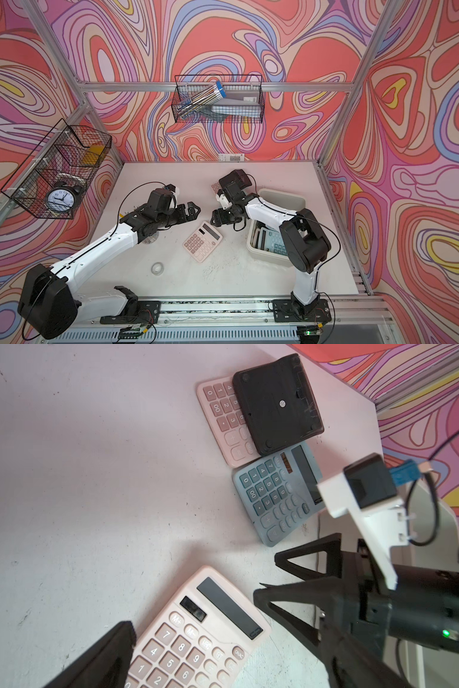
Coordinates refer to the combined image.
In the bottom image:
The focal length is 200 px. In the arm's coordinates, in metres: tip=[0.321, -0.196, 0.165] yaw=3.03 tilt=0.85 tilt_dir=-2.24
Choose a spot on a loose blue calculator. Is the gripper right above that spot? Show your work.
Loose blue calculator: at (276, 496)
Where the gripper would land: (154, 596)
Gap right in the picture ≈ 0.167 m
Gap up in the picture ≈ 0.129 m
Picture right, in the arm's axes = (cos(yaw), sin(yaw)) = (cos(3.03), sin(3.03)) = (-0.994, 0.111)
Picture up, in the arm's axes = (-sin(yaw), cos(yaw)) = (-0.111, -0.994)
Move = gap right × picture right + gap up × picture up = 0.167 × (-0.994, 0.111) + 0.129 × (-0.111, -0.994) = (-0.180, -0.110) m
New position = tip + move = (0.321, -0.196) + (-0.180, -0.110) = (0.141, -0.306) m
Length of the move = √((-0.180)² + (-0.110)²) = 0.211 m
Lined up (within 0.02 m)? 0.211 ≥ 0.02, so no
